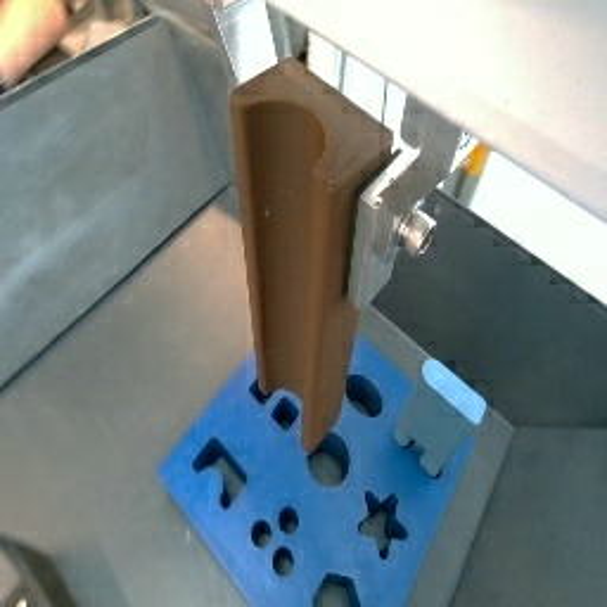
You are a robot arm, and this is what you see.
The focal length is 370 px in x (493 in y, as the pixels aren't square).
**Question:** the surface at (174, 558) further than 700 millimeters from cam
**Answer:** No

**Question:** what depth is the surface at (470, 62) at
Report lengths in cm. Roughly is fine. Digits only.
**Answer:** 7

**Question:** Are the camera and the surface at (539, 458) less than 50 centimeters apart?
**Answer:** Yes

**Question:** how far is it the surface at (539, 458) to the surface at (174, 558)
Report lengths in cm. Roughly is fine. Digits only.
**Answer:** 39

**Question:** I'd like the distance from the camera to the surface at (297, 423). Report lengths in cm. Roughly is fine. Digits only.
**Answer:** 38

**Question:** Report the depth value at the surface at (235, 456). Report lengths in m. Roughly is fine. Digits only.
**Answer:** 0.37

